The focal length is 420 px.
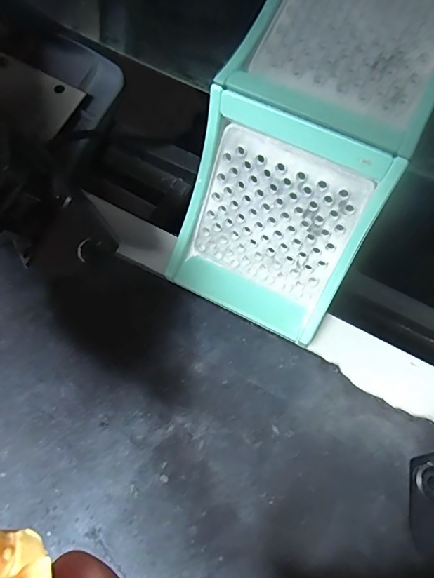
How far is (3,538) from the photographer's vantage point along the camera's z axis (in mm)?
82

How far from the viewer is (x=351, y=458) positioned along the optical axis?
178 mm

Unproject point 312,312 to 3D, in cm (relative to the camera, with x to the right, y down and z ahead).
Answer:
(4.3, 1.1, 19.0)

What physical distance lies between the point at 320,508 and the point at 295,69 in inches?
6.96

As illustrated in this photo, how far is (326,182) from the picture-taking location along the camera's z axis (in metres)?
0.165

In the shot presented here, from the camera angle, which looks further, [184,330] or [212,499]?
[184,330]

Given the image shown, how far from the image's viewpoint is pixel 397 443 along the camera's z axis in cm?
17.9

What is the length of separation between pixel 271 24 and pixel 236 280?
0.107 metres

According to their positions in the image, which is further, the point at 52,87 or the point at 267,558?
the point at 52,87

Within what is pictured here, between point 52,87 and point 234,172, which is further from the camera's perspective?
point 52,87

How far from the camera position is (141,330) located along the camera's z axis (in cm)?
19.7

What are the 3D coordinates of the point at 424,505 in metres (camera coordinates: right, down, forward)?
(0.070, 0.073, 0.141)

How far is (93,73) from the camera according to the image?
351mm

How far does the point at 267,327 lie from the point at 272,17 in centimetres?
12.8

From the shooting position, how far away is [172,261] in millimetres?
197

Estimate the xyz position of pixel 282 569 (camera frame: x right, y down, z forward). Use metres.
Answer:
(0.026, 0.113, 0.167)

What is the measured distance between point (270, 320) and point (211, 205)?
59 mm

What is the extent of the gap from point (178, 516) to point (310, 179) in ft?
0.488

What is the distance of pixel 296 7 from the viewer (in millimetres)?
165

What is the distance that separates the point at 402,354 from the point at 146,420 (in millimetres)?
121

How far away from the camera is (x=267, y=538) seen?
17.1cm
